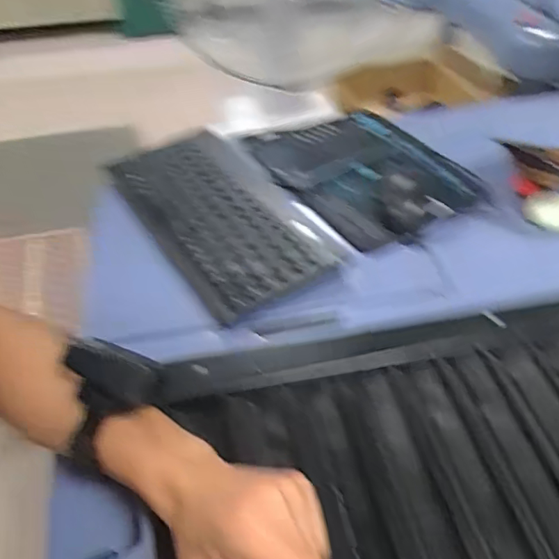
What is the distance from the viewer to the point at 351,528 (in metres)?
0.409

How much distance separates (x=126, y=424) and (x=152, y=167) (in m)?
0.367

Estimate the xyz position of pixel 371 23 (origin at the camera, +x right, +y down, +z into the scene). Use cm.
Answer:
(39.1, -108.4, 232.7)

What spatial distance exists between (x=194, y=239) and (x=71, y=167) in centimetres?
64.7

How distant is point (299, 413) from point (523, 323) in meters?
0.234

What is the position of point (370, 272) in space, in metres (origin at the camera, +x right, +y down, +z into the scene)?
(0.092, -0.007, 0.554)

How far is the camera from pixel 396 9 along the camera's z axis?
2.115 meters

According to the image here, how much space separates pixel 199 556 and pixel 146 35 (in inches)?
107.84

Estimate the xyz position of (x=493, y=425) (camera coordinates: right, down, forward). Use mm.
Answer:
(181, 123, 465)

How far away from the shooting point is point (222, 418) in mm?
456

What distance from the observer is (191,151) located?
2.154 ft

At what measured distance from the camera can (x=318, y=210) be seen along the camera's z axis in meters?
0.636

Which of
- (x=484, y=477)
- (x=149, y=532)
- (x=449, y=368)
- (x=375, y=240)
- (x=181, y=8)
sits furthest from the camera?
(x=181, y=8)

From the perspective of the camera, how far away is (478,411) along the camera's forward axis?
0.468 m

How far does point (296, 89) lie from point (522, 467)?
871mm

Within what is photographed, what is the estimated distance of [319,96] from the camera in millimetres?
1148

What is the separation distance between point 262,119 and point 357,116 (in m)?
0.492

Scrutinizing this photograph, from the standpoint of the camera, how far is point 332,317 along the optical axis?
0.521 m

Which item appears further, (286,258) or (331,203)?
(331,203)

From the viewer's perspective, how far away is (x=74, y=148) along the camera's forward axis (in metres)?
1.101

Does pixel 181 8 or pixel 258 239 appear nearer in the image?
pixel 258 239

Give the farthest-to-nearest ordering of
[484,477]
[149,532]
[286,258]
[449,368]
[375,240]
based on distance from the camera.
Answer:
[375,240], [286,258], [449,368], [484,477], [149,532]

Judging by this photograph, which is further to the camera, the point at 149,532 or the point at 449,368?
the point at 449,368
